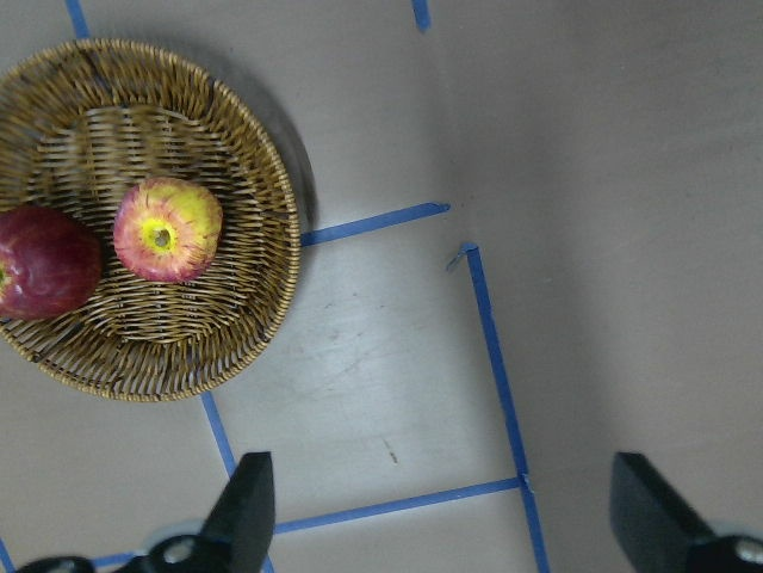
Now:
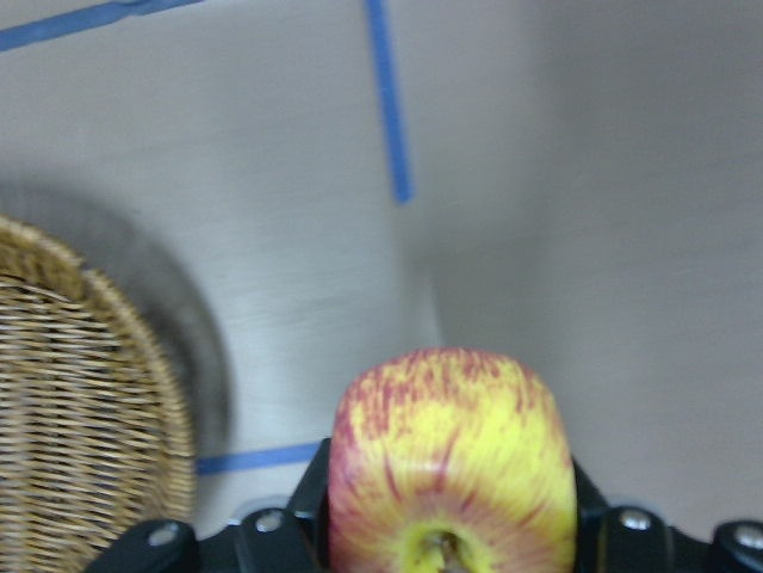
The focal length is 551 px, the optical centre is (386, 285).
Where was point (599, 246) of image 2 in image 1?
out of view
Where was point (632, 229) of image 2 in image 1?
out of view
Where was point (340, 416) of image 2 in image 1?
moved
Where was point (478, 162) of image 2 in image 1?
out of view
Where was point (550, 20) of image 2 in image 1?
out of view
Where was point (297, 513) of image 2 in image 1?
on the gripper
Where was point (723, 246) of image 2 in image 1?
out of view
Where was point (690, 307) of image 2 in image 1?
out of view
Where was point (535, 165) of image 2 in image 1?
out of view
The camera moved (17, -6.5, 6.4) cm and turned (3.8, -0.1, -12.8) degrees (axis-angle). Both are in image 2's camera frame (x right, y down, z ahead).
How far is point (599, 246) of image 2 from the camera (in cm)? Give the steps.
Match in image 1: out of view, so can't triangulate
Depth ≈ 26.4 cm
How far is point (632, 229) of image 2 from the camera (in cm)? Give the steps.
Match in image 1: out of view, so can't triangulate
Depth ≈ 26.2 cm
